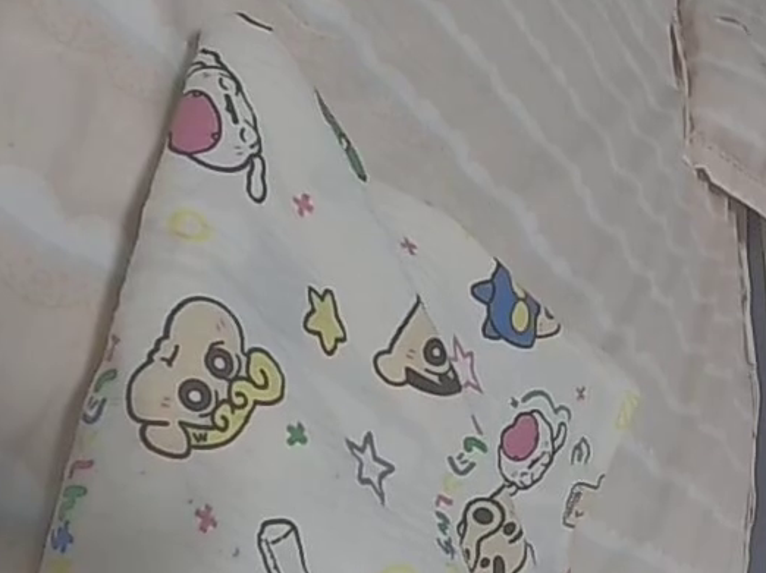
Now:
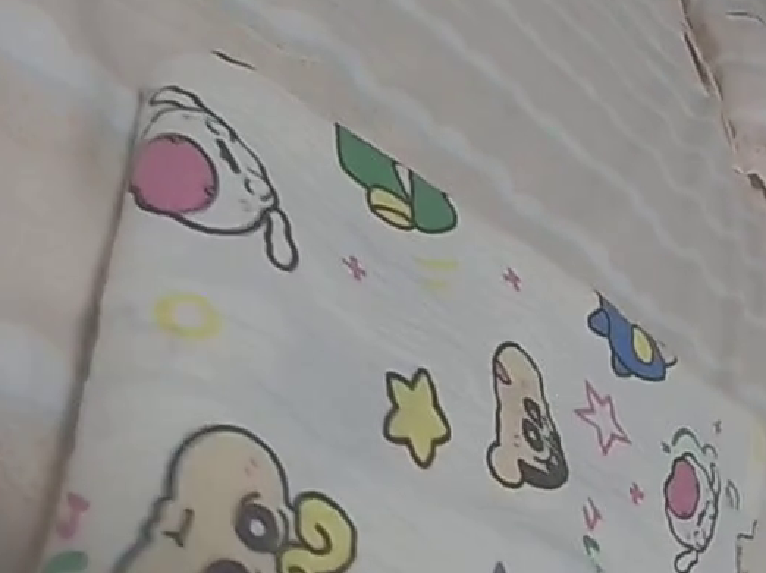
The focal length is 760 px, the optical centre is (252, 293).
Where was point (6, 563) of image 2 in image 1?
[77, 374]
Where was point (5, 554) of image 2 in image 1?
[77, 368]
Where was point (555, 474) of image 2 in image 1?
[444, 384]
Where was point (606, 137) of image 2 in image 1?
[563, 119]
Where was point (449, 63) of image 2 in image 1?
[439, 45]
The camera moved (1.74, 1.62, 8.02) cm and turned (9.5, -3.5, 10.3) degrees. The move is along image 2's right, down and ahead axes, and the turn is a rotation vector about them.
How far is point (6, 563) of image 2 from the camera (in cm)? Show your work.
Same point in image 1: (77, 374)
Lens distortion: too large to triangulate
Depth by eye ≈ 13.1 cm
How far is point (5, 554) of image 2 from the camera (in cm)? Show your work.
Same point in image 1: (77, 368)
Lens distortion: too large to triangulate
Depth by eye ≈ 13.1 cm
